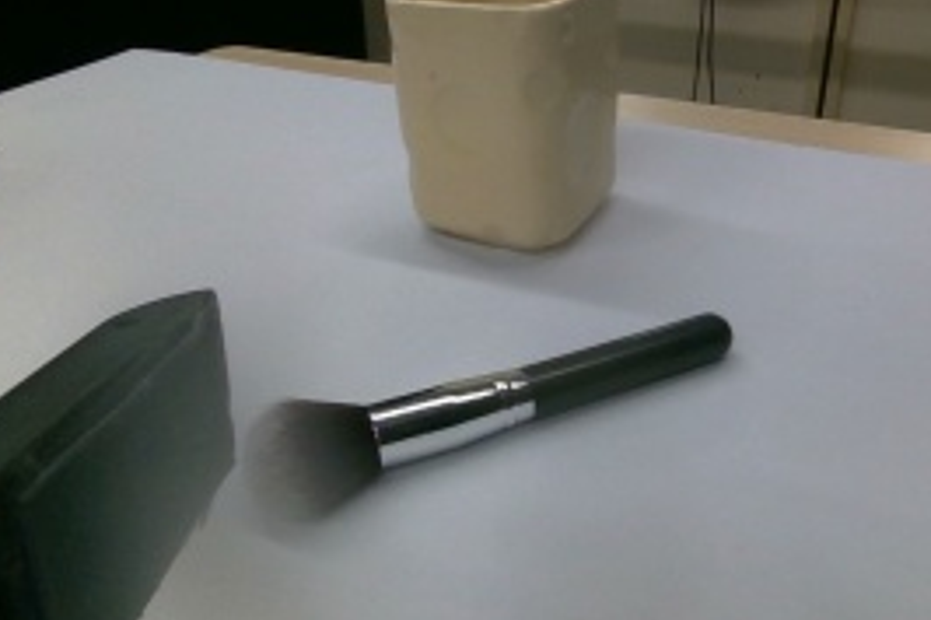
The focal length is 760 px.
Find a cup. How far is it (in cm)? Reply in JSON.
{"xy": [502, 26], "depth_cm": 28.5}
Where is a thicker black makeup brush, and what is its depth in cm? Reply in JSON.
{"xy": [320, 446], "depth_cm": 21.7}
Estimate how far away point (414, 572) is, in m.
0.203
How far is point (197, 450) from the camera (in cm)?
7.9
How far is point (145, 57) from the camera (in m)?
0.664
